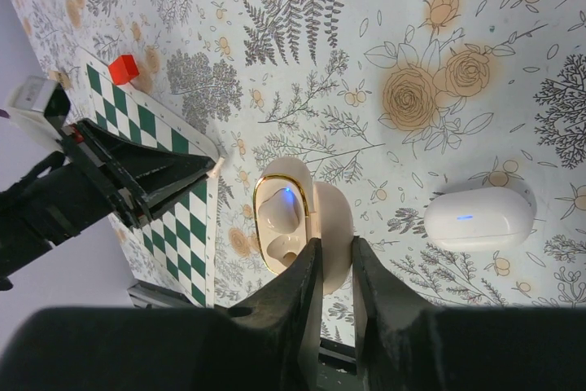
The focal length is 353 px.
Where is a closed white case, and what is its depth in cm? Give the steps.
Position in the image: (479, 218)
Edges: (424, 219), (534, 219)
Apparent span = 534 - 424 = 110 px
Real span ~ 6.6 cm
Distance from the camera = focal length * real span / apparent span = 353 * 6.6 / 110 = 21.2 cm
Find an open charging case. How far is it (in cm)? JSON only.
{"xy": [285, 221], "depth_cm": 14.4}
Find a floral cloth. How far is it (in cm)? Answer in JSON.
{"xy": [560, 81], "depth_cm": 18.1}
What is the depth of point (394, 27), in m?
0.225
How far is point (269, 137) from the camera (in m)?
0.335
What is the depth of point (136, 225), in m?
0.337
